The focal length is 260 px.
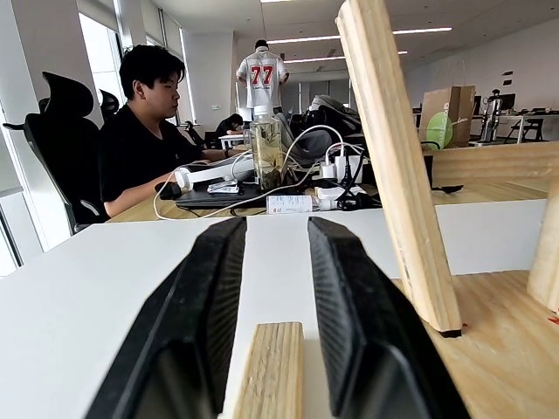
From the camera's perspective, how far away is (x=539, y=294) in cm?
19.6

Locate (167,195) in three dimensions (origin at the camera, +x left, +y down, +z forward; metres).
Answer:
(0.300, -0.055, 0.719)

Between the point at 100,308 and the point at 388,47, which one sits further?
the point at 100,308

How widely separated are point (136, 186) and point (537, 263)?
1.047 m

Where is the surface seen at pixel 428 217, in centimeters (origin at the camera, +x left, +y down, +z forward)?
(-9.0, 0.1, 15.9)

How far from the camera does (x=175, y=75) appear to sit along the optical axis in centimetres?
100.5

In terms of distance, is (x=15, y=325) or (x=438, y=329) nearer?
(x=438, y=329)

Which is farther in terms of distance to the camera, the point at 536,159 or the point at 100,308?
the point at 100,308

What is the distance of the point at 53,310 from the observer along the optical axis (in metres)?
0.283

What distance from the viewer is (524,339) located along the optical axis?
167 mm

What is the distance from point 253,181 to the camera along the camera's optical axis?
26.41 inches

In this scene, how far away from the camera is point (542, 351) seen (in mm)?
157

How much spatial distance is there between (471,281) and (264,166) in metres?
0.438

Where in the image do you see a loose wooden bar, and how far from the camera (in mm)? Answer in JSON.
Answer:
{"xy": [271, 371], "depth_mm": 169}

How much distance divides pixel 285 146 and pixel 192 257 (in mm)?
586

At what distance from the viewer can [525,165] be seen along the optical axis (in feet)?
0.562

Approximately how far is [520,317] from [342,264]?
0.203m

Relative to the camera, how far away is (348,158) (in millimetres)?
606
